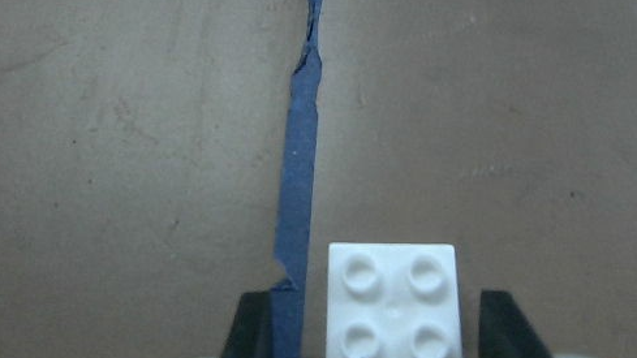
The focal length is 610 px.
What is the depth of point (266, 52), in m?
0.207
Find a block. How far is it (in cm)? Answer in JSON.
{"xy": [392, 292], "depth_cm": 14.7}
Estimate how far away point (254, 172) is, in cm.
18.7
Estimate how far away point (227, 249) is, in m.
0.176
